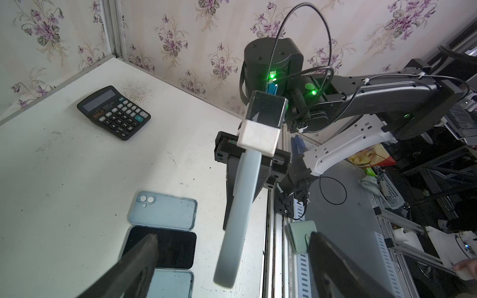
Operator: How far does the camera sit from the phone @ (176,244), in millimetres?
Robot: I'd estimate 387 mm.
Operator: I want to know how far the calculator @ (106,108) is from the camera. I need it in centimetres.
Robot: 48.8 cm.
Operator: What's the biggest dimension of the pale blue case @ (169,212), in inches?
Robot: Looks like 5.9 in.
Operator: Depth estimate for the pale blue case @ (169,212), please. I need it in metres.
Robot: The pale blue case @ (169,212) sits about 0.423 m away.
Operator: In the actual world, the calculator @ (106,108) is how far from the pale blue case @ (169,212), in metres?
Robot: They're about 0.340 m apart.
